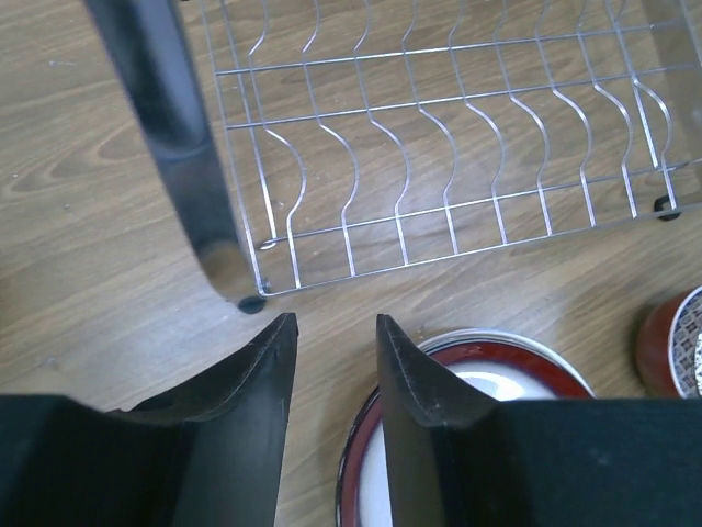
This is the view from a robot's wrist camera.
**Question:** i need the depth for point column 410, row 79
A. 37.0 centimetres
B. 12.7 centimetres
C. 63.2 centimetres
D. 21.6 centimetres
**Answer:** A.

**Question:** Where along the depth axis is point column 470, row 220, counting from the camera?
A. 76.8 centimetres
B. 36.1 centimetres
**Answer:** B.

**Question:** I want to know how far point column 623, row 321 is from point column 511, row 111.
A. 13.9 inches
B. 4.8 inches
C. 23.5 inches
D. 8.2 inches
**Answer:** D.

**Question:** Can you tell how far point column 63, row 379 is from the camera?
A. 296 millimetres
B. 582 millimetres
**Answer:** A.

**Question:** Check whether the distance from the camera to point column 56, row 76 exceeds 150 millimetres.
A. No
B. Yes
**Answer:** B.

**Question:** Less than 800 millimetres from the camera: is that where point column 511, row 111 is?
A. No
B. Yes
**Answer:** B.

